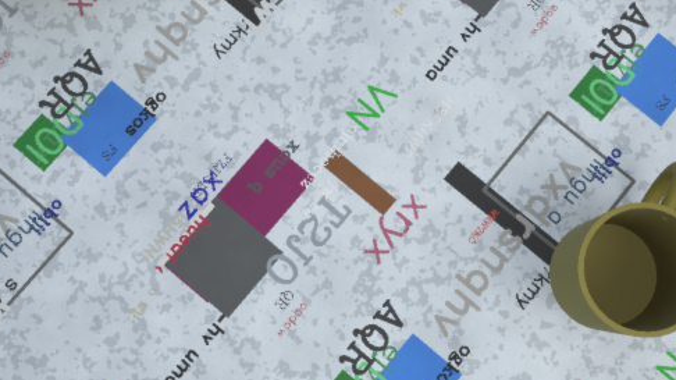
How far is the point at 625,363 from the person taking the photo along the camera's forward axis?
0.468 metres

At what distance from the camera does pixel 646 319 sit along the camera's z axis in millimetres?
442

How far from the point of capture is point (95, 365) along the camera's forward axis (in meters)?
0.502

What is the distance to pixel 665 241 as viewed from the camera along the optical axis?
43.5cm

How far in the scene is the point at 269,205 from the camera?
19.88 inches

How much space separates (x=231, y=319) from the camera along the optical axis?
0.498 metres

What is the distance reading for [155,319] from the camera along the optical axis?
0.502 m

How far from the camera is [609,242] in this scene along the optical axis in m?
0.475

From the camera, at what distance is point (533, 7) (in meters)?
0.505
